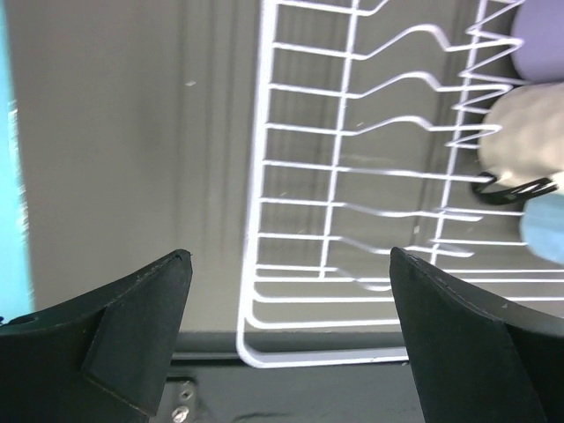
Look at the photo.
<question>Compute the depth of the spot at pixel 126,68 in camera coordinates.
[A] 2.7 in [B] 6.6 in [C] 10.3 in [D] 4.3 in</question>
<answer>C</answer>
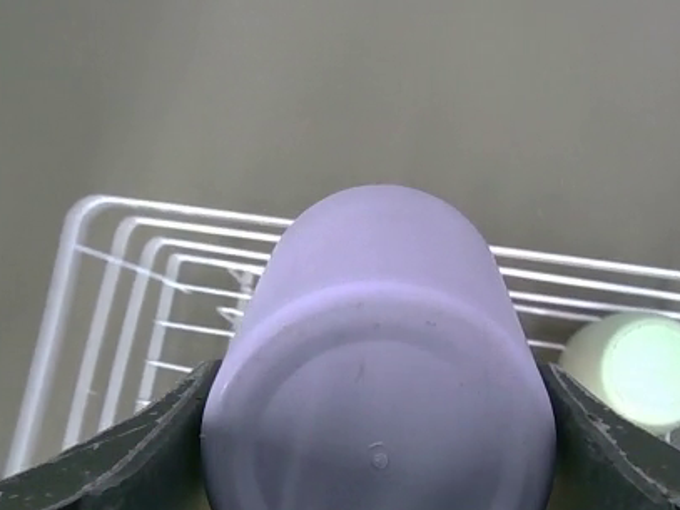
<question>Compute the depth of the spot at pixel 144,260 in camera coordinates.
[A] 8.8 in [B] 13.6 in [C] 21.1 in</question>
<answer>C</answer>
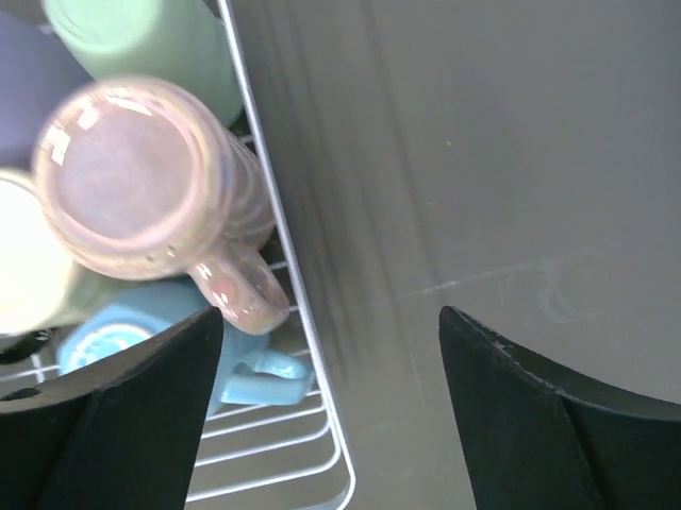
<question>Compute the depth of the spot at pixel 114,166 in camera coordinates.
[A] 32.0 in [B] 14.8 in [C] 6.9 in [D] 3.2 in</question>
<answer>C</answer>
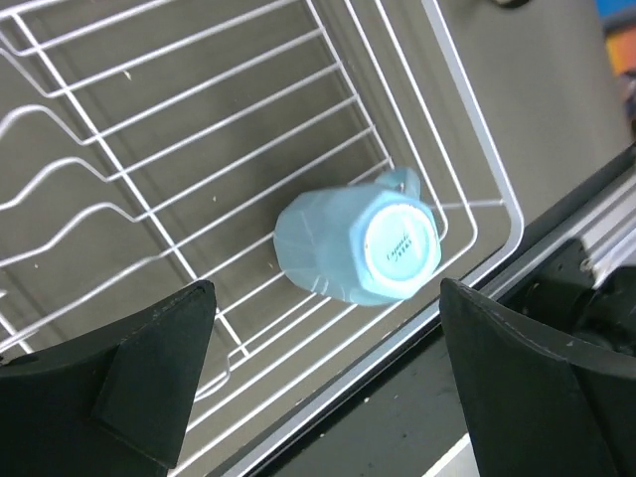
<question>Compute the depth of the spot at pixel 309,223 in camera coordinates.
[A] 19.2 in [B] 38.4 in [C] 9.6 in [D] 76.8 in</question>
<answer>C</answer>
